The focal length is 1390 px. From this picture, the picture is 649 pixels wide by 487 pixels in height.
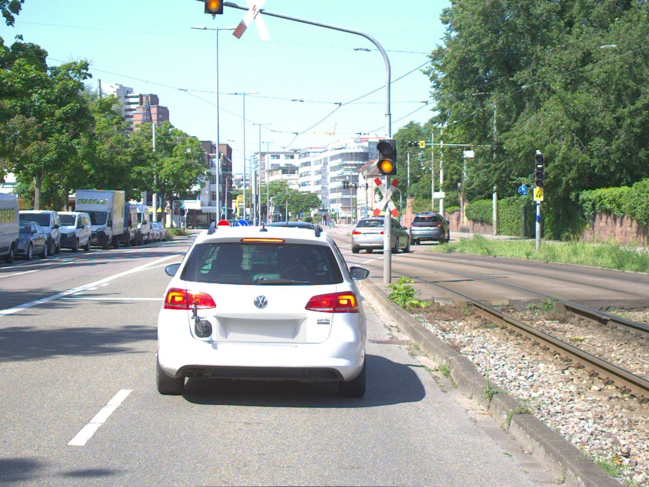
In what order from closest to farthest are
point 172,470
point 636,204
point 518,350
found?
point 172,470 < point 518,350 < point 636,204

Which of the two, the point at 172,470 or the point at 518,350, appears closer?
the point at 172,470

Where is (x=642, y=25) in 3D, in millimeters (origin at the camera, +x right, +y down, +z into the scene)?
(14996, -10219, 65840)

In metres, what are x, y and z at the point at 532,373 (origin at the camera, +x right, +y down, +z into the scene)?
(2.06, 1.28, 13.81)

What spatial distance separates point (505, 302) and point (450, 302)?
36.0 inches

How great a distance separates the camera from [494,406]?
11403 mm

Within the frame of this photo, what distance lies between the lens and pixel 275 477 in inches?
322

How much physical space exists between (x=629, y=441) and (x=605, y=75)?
5781cm

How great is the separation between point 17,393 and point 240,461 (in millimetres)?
3853

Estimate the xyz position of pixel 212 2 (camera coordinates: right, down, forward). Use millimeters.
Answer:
(-2371, -5064, 29389)

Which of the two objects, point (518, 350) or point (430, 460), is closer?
point (430, 460)

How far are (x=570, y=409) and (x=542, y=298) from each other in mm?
12918

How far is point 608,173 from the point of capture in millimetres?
69899

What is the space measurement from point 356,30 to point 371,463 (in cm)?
2160

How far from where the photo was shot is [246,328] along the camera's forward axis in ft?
35.3

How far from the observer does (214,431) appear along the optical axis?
993 cm

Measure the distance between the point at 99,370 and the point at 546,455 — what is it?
5.89 m

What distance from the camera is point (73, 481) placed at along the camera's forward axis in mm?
7923

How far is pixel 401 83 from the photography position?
97.1 ft

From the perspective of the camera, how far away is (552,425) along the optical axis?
9.64 meters

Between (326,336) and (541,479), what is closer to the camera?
(541,479)

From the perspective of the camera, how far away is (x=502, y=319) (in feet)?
68.9

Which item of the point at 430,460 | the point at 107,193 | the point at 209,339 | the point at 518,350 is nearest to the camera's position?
the point at 430,460
